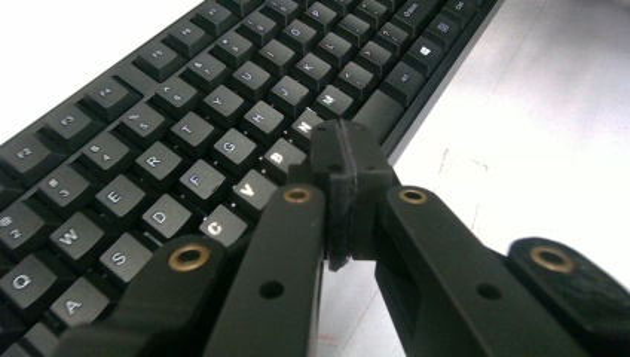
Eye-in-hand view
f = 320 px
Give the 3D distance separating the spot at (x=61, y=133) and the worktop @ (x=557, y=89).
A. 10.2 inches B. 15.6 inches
A
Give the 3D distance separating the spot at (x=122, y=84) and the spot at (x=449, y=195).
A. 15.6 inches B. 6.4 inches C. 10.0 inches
B
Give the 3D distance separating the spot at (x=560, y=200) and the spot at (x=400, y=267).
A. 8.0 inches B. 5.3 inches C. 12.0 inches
B
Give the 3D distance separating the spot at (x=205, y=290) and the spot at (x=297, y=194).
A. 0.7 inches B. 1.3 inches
B
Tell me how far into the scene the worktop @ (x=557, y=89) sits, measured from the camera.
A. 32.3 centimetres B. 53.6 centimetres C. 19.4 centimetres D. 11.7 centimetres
C
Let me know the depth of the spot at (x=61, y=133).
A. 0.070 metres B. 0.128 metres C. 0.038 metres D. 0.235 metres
B
